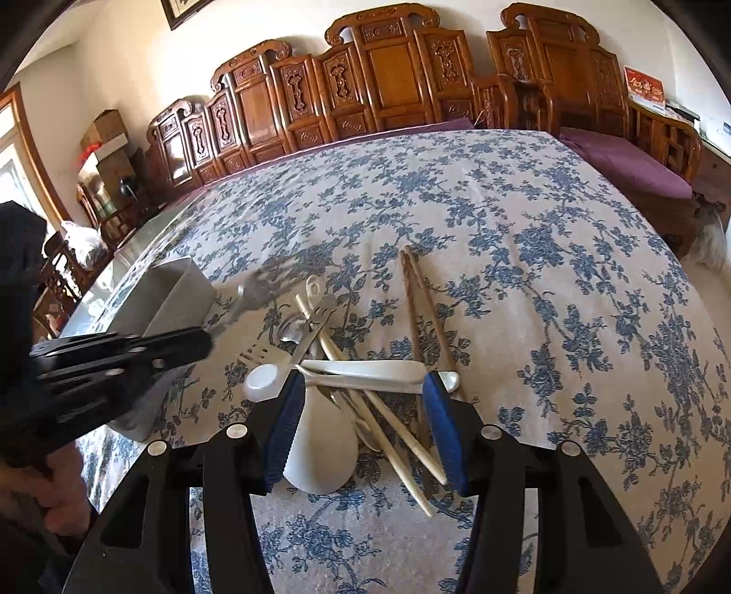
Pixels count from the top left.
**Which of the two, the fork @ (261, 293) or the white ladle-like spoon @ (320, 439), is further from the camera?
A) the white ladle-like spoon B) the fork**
B

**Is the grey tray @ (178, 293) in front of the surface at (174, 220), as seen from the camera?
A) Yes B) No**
A

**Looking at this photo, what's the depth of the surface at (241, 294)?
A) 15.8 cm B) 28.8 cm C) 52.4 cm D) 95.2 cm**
B

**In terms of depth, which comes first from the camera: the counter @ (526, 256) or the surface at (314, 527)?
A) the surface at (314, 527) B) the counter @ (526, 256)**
A

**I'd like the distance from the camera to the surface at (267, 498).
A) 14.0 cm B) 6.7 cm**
A

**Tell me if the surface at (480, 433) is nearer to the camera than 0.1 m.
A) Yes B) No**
A

